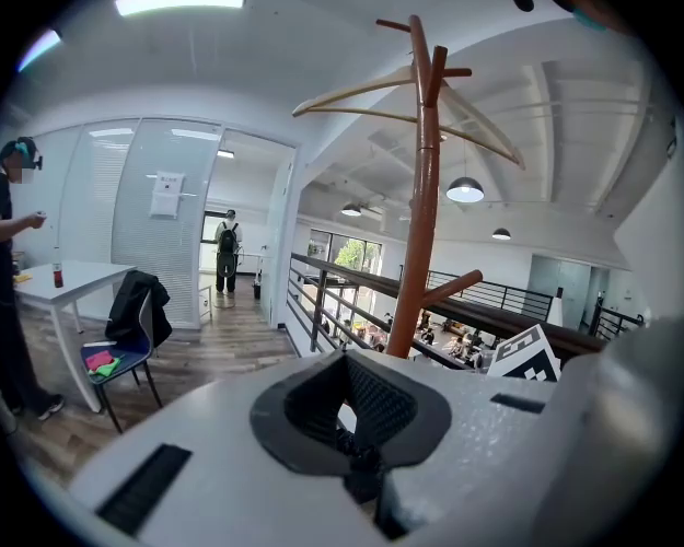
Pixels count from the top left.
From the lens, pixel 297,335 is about 1.82 m away.
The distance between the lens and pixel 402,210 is 5.17 m.
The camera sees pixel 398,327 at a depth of 0.20 m.
